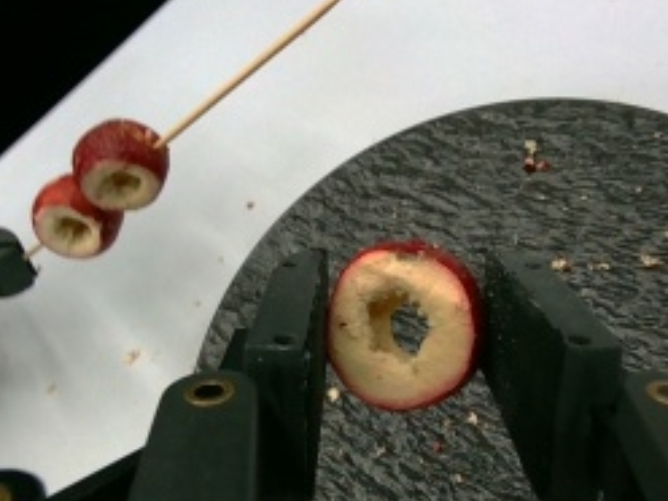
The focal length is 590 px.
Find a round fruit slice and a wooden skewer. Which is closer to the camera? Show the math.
Round fruit slice: pixel (402, 276), depth ≈ 9.5 cm
Wooden skewer: pixel (327, 4), depth ≈ 36.4 cm
Depths: 9.5 < 36.4
Closer to the camera: round fruit slice
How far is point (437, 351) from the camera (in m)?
0.094
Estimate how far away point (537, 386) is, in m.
0.078
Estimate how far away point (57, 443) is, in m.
0.263
